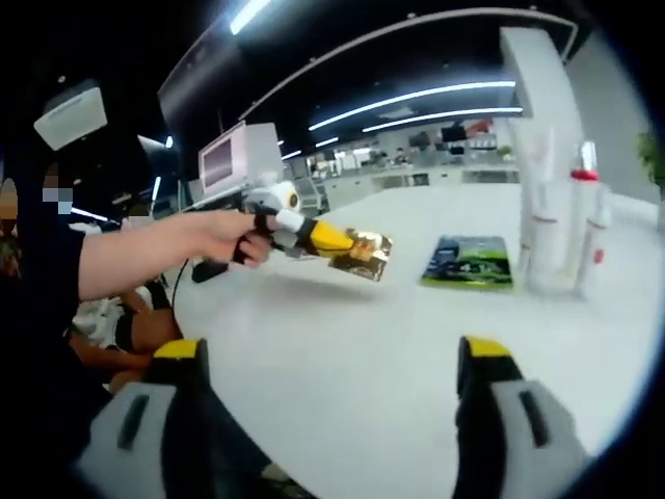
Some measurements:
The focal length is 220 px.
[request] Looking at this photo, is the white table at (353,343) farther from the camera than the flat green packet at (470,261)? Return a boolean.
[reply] false
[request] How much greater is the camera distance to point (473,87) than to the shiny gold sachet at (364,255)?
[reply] 252.0 centimetres
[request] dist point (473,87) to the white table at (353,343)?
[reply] 502.7 centimetres
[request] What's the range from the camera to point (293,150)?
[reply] 495.9 centimetres
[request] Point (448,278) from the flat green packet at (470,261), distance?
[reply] 5.2 centimetres
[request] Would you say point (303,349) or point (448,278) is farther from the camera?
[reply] point (448,278)
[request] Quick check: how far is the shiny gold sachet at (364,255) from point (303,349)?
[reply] 12.4 centimetres
